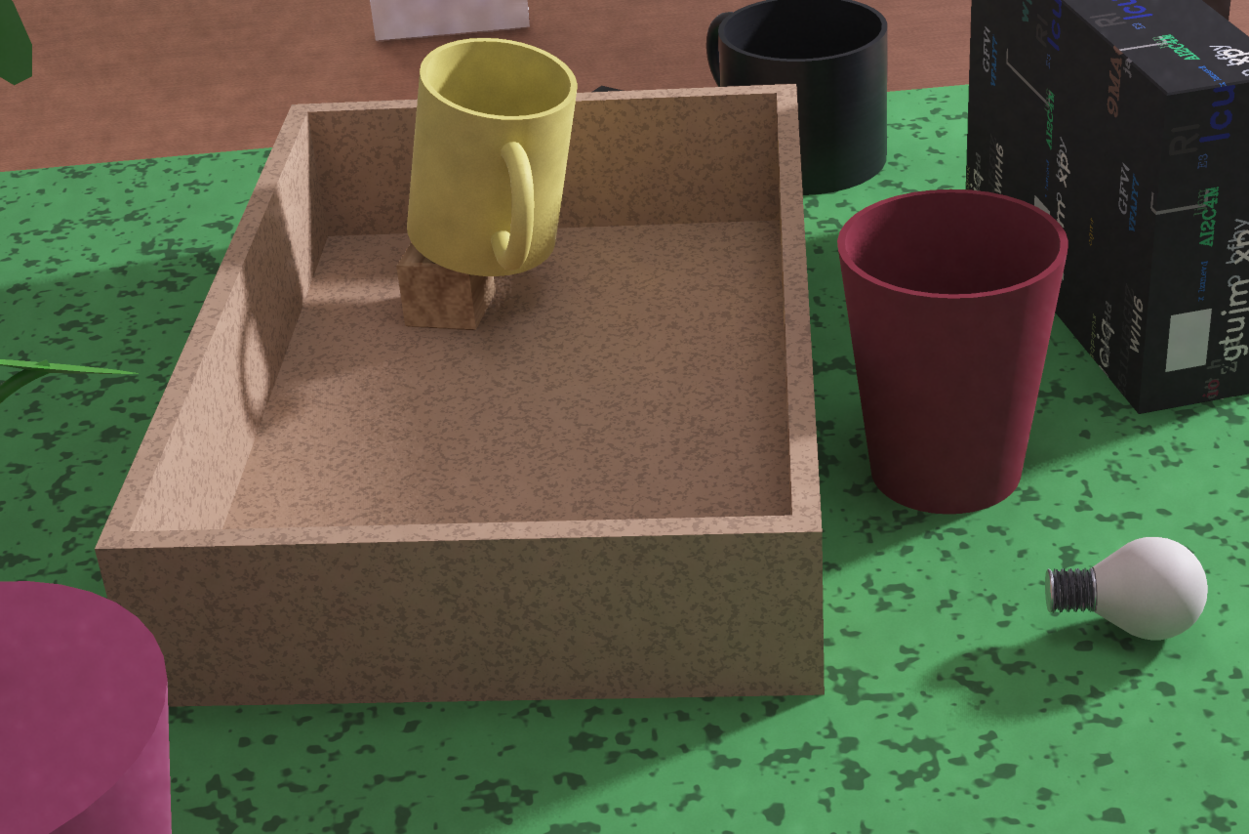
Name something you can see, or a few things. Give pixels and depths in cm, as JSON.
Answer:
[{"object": "mug", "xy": [490, 155], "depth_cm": 90.7}, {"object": "bulb", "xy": [1136, 588], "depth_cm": 73.4}]

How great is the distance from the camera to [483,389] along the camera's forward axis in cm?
92.9

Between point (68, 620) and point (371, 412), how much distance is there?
0.313 metres

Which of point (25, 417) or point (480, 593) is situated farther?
point (25, 417)

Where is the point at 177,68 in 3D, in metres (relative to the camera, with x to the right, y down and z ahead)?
(-0.682, -0.531, 3.059)

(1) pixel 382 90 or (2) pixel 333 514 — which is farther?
(1) pixel 382 90

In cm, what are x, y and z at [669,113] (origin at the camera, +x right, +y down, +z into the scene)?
(2.3, -15.4, 101.8)

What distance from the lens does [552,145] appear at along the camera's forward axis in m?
0.919

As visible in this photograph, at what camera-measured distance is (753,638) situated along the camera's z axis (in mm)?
728

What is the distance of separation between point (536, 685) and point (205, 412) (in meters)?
0.192

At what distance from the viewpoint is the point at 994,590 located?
0.786 metres

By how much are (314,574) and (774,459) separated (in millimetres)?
231

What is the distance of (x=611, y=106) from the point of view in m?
1.018

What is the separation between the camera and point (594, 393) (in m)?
0.920

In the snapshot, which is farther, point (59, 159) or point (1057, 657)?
point (59, 159)

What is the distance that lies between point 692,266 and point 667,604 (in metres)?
0.326

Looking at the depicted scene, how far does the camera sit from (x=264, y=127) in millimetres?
2858

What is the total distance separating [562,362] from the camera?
3.096 feet
